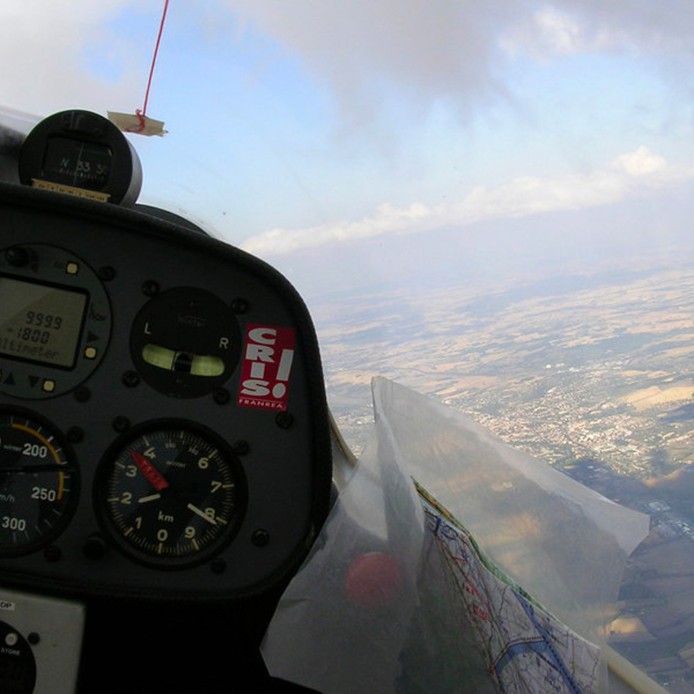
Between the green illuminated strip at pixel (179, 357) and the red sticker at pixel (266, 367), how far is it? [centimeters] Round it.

5 centimeters

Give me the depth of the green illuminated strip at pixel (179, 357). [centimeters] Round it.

66 centimeters

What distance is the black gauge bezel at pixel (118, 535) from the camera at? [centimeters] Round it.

64 centimeters

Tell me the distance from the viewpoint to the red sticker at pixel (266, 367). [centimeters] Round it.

65 centimeters

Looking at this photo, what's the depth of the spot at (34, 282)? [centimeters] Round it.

66 centimeters

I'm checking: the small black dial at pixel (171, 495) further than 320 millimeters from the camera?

yes

